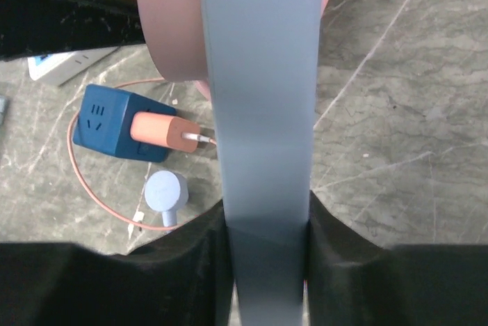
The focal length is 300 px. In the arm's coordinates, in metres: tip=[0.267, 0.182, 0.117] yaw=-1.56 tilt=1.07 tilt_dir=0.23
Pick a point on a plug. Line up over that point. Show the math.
Plug: at (111, 106)
Going straight down, the gripper lands at: (326, 199)
Error right in the image ≈ -0.174 m
Error up in the image ≈ 0.081 m
Image right, in the arm's axes = (cos(yaw), sin(yaw)) = (cos(-1.56), sin(-1.56)) = (0.011, -1.000)
Image up, in the arm's axes = (-sin(yaw), cos(yaw)) = (1.000, 0.011)
Move = error right × image right + error up × image up = -0.174 × (0.011, -1.000) + 0.081 × (1.000, 0.011) = (0.079, 0.175) m
Target = tip + move = (0.267, 0.182) + (0.079, 0.175) = (0.346, 0.357) m
Distance to move = √(0.079² + 0.175²) = 0.192 m
Already lined up (within 0.02 m)? 0.192 ≥ 0.02, so no
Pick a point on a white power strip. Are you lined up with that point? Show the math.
White power strip: at (53, 68)
Going straight down, the gripper lands at: (326, 199)
Error right in the image ≈ -0.316 m
Error up in the image ≈ 0.155 m
Image right, in the arm's axes = (cos(yaw), sin(yaw)) = (cos(-1.56), sin(-1.56)) = (0.011, -1.000)
Image up, in the arm's axes = (-sin(yaw), cos(yaw)) = (1.000, 0.011)
Move = error right × image right + error up × image up = -0.316 × (0.011, -1.000) + 0.155 × (1.000, 0.011) = (0.152, 0.318) m
Target = tip + move = (0.267, 0.182) + (0.152, 0.318) = (0.419, 0.500) m
Distance to move = √(0.152² + 0.318²) = 0.352 m
Lined up (within 0.02 m)? 0.352 ≥ 0.02, so no
